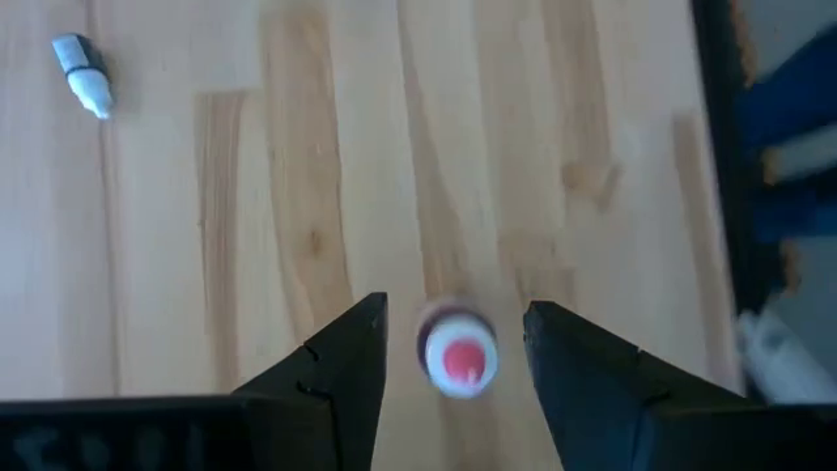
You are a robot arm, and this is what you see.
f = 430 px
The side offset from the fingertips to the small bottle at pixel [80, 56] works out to 21cm left.
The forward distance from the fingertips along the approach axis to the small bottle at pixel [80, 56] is 16cm.
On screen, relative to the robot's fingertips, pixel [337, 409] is lower.
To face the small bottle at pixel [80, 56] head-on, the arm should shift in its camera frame up.
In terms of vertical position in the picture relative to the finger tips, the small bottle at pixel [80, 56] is further up.
